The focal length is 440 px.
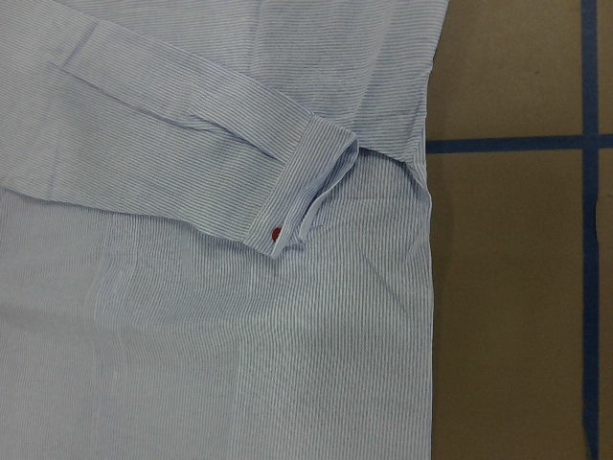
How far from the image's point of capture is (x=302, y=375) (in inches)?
13.49

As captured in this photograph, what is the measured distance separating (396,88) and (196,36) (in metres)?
0.18

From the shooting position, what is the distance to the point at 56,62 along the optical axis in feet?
1.39

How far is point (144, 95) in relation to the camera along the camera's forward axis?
39.5cm

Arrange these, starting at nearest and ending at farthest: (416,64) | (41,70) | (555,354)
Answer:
(555,354) < (416,64) < (41,70)

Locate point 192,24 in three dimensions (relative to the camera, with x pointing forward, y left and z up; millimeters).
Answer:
(390, 102, 180)

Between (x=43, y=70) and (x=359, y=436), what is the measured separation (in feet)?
1.44

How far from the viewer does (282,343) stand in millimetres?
347

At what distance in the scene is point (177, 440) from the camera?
36.6 centimetres

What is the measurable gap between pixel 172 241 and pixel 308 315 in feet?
0.44

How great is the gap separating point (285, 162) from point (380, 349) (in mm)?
160

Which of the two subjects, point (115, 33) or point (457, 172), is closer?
point (457, 172)

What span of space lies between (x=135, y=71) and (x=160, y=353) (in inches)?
9.85

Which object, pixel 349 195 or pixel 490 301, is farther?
pixel 349 195

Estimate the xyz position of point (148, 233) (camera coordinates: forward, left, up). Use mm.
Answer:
(386, 138, -4)

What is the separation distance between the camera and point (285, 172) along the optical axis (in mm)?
348

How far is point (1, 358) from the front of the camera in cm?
42.1

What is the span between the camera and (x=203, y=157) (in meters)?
0.37

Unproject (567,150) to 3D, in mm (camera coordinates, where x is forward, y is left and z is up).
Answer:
(306, -179, 54)

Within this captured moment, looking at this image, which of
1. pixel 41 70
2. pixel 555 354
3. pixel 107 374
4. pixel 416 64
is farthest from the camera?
pixel 41 70

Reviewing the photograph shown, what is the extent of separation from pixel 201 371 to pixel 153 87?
0.818 ft

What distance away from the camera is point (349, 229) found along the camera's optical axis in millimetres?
338

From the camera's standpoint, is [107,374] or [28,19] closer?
[107,374]
